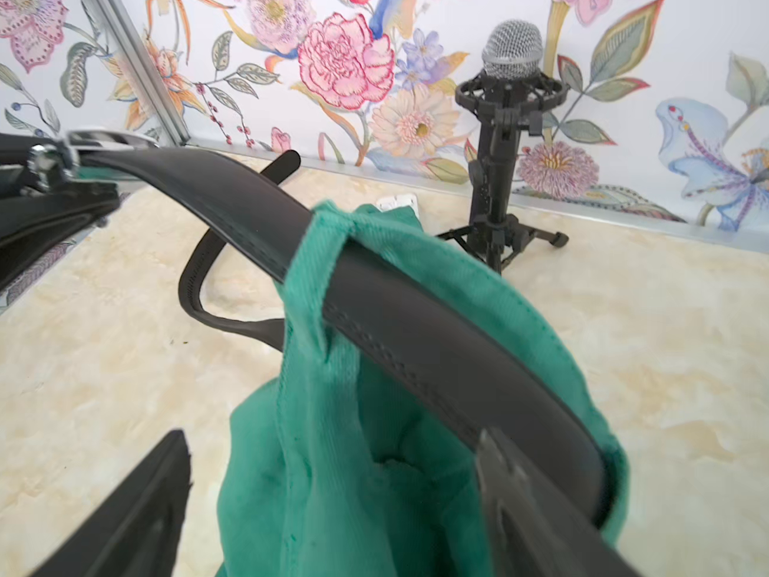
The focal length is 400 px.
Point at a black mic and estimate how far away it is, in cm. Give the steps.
Position in the image: (511, 52)
Edge pixels: (504, 22), (504, 267)
Apparent size = 267 - 22 = 245 px
Actual size: about 22.7 cm
Depth = focal length * actual size / apparent size = 400 * 22.7 / 245 = 37.1 cm
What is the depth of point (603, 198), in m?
0.50
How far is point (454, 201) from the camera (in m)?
0.55
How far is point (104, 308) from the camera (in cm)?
55.8
